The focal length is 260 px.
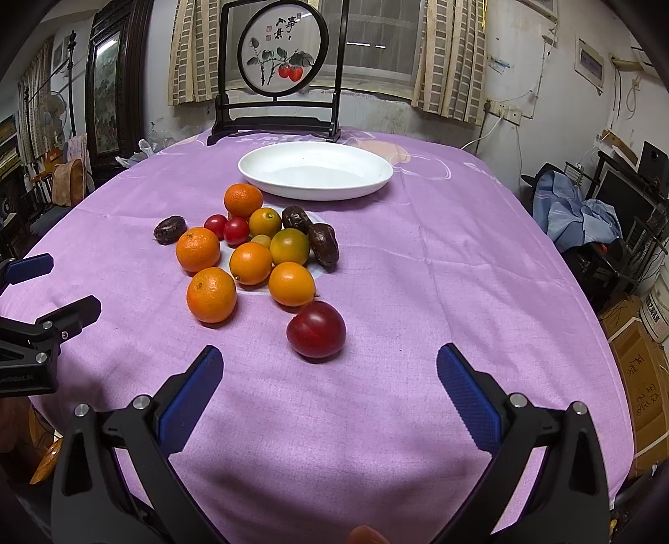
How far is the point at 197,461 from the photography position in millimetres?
104

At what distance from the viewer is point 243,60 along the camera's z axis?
20.20 inches

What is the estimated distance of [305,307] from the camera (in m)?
0.167

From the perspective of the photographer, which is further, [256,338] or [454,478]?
[256,338]

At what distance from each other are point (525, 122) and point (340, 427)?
4.926 ft

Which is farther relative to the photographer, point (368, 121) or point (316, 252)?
point (368, 121)

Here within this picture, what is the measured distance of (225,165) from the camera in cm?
44.4

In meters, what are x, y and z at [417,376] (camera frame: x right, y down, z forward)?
(0.060, 0.071, 0.162)

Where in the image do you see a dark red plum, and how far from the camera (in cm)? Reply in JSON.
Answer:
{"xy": [316, 329], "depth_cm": 15.6}

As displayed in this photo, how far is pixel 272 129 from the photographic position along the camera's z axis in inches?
24.25

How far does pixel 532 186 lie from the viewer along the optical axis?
0.898 meters

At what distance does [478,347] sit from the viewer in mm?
178

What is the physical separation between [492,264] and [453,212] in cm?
12.0

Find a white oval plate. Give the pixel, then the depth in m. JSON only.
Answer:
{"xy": [268, 184], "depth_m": 0.306}

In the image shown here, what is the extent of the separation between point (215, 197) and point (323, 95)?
1014mm

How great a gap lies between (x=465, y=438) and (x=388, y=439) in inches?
2.08

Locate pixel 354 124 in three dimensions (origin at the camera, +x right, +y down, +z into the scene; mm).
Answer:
(115, -729, 1111)

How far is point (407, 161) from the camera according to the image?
0.508 meters

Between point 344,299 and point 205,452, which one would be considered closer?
point 205,452

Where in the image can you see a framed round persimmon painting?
(282, 50)
